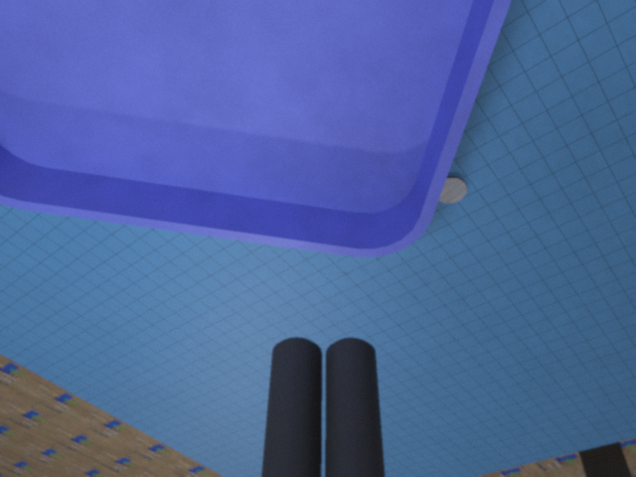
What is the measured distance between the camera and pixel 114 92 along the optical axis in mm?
274

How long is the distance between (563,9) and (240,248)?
218 mm

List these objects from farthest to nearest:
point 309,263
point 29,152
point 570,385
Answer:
point 570,385 > point 309,263 > point 29,152

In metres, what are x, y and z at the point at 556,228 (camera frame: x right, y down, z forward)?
(0.139, -0.006, 0.318)

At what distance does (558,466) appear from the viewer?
204.7cm

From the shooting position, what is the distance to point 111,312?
399 mm

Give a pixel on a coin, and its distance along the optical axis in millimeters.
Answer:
(453,190), 302 millimeters

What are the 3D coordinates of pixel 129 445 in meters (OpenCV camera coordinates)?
(-0.746, 0.821, 2.162)

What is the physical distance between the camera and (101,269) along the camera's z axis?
0.369m

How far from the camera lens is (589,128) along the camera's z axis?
27.4cm

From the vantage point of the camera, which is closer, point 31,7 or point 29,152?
point 31,7

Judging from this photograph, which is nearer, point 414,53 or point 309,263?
point 414,53

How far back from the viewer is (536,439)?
482 mm

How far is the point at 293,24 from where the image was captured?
24.5 cm

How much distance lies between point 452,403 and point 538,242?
0.185 meters

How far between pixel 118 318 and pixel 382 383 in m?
0.210

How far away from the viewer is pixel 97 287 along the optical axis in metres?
0.381

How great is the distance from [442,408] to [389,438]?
69mm
